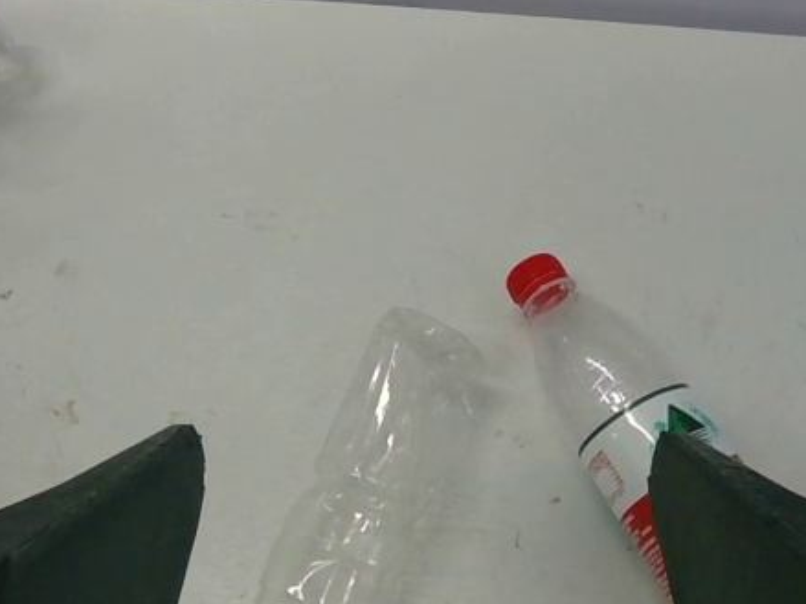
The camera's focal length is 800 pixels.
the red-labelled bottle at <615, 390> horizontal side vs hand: right
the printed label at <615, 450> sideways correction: right 3 inches
